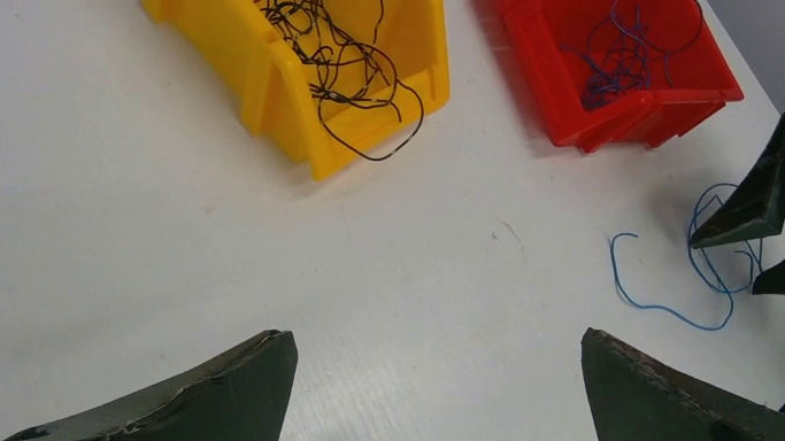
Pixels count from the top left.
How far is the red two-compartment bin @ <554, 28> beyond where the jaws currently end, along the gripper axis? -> 36 cm.
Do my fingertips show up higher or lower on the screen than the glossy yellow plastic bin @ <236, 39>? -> Lower.
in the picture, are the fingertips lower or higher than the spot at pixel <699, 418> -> Higher.
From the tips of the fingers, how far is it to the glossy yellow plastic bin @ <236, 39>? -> 20 cm.
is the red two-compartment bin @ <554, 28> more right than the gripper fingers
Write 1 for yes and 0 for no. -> 1
